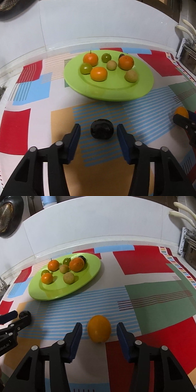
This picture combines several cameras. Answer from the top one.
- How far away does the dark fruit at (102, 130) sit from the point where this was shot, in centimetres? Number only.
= 10.7
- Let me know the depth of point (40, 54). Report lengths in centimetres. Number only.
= 25.0
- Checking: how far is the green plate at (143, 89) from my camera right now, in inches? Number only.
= 6.5
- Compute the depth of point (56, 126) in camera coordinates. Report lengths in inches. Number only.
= 5.2
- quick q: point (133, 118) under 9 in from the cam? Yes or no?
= Yes.
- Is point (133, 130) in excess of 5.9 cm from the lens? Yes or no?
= Yes.
